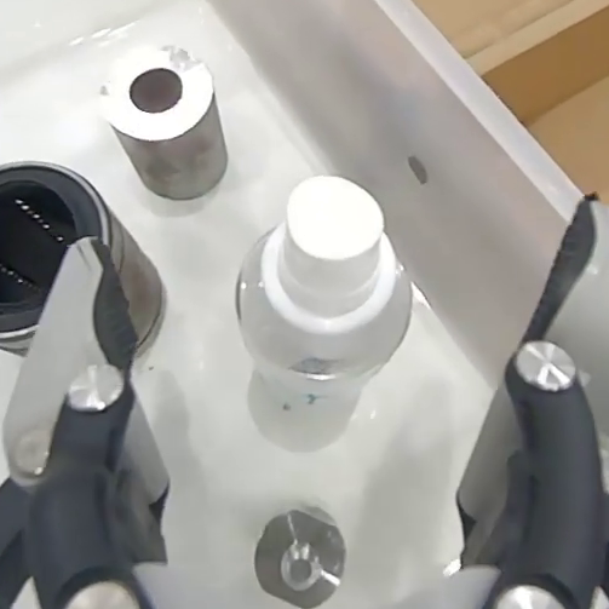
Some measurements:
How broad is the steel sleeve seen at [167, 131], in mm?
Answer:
34 mm
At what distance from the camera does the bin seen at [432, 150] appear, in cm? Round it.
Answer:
17 cm
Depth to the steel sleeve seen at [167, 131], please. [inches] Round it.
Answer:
8 in
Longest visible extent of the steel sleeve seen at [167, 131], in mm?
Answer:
59 mm
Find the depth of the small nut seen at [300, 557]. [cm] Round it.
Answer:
19 cm
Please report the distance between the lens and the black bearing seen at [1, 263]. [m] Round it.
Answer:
0.18 m
